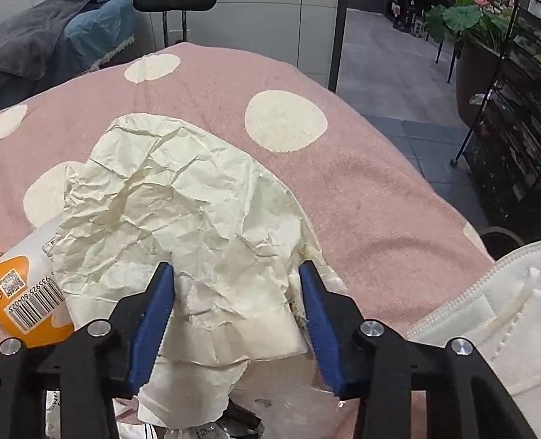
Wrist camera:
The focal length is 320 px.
From the camera, how far is pixel <336, 53>? Tell me briefly.
=> About 44.1 inches.
What's the range from the camera to pixel <210, 188>? Tell me briefly.
=> It's about 4.8 inches away.
What is the distance between pixel <460, 171> and pixel <392, 24>, measured point to point? Tell me briefly.
=> That's roughly 117.3 inches.
Figure out the depth difference between pixel <392, 24> and the closer pixel <200, 155>
Tell me briefly.
=> Depth difference is 121.1 inches.
What is the depth value of pixel <460, 171>? Tell me briefly.
=> About 51.2 inches.
What distance is pixel <345, 385> from the camera at? Tell me briefly.
=> Its depth is about 2.6 inches.
Distance of pixel <336, 53> relative to pixel <345, 385>? Tell me briefly.
=> Roughly 50.8 inches in a straight line.
Not the pixel distance, the real one: how far is pixel <210, 188> from pixel <200, 155>? Tell me briefly.
=> The distance is about 0.7 inches.
